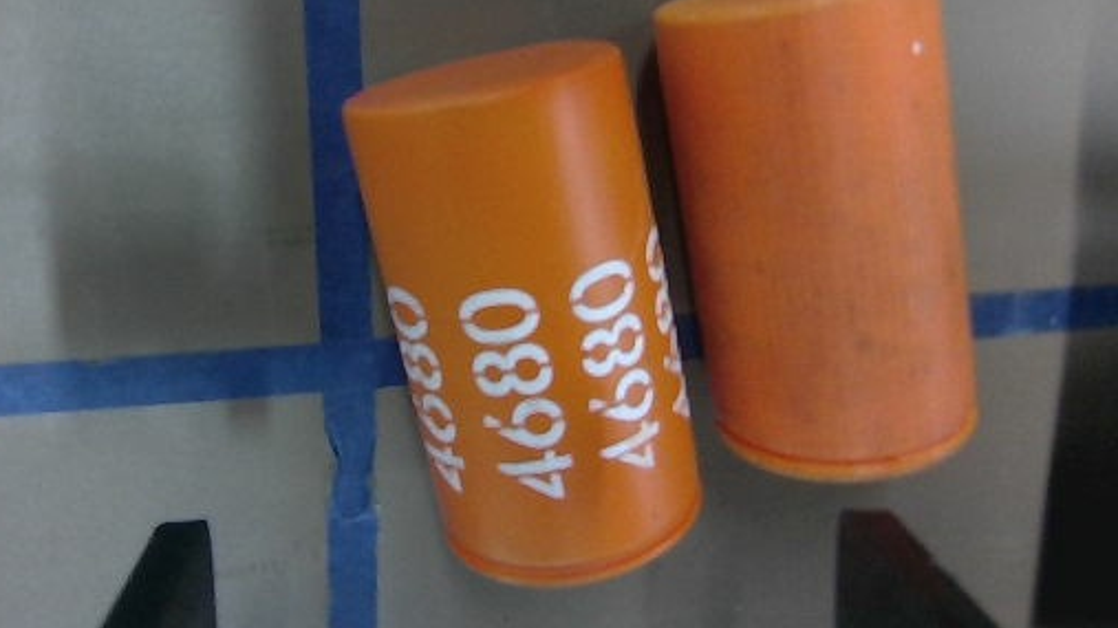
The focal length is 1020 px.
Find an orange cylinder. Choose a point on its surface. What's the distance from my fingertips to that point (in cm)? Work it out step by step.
Where the fingertips would meet: at (515, 540), depth ≈ 16.0 cm
Orange cylinder: at (501, 170), depth ≈ 15.0 cm
Forward = object depth - fingertip depth = 15.0 - 16.0 = -1.0 cm
Right of the fingertips ≈ -0.3 cm
Down from the fingertips ≈ -5.8 cm
Total distance = sqrt(forward^2 + right^2 + down^2) = sqrt((-1.0)^2 + (-0.3)^2 + (-5.8)^2) = 5.9 cm
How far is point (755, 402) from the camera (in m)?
0.181
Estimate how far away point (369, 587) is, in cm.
20.6
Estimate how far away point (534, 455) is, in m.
0.159
